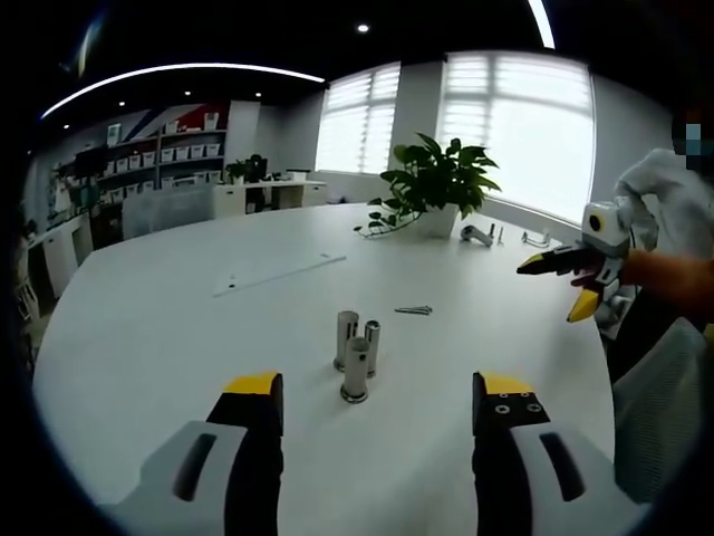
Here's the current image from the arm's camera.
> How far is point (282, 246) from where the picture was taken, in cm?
approx. 54.6 centimeters
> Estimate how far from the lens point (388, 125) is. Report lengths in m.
approx. 2.700 meters
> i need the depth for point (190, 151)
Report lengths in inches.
approx. 120.5 inches
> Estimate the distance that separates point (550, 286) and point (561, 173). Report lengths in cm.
approx. 182.6 centimeters
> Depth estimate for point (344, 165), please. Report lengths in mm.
approx. 3395 millimeters
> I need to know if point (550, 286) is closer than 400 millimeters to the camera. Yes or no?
no
